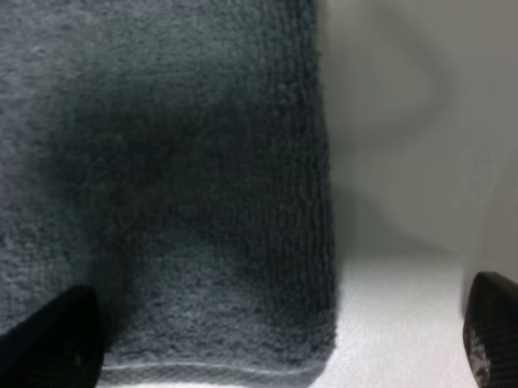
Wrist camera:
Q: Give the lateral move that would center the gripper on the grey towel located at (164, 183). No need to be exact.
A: 3 cm left.
